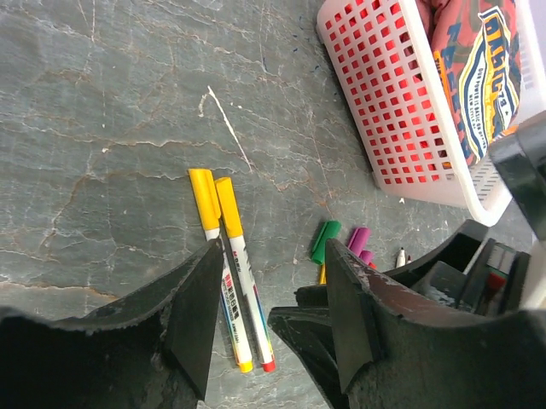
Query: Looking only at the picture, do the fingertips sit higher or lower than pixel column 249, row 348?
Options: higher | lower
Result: higher
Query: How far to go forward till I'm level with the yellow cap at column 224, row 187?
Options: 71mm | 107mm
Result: 71mm
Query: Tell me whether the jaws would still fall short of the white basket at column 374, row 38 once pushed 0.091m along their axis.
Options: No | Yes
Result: Yes
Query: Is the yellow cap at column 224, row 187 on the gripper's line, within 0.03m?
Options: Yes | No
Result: No
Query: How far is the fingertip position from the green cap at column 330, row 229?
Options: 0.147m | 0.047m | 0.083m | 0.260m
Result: 0.147m
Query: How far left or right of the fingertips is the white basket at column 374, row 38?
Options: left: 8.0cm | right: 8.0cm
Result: right: 8.0cm
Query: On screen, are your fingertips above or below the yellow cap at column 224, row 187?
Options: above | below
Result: below
